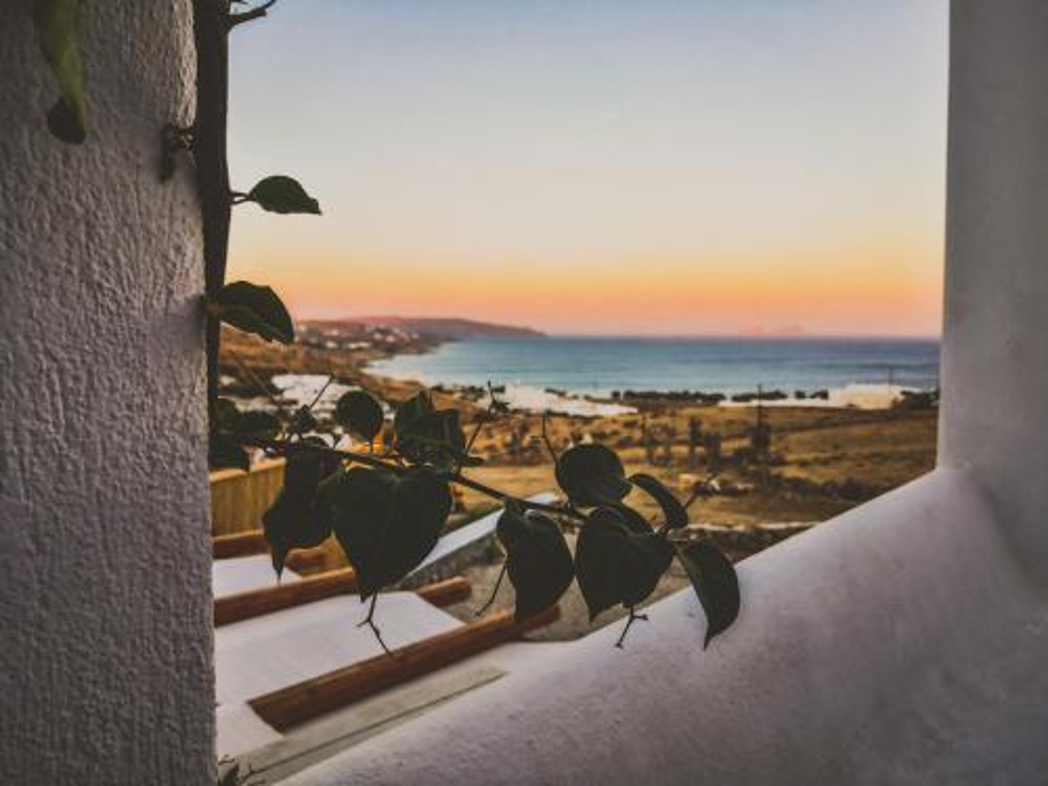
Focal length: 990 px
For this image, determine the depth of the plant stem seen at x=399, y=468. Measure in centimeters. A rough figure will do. The plant stem seen at x=399, y=468 sits about 66 cm away.
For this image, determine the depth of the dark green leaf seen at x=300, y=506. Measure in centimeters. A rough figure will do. The dark green leaf seen at x=300, y=506 sits about 67 cm away.
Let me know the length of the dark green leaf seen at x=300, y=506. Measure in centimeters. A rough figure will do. Around 9 cm, longest side.
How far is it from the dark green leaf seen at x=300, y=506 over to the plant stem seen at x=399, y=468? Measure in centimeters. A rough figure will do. Just about 7 cm.
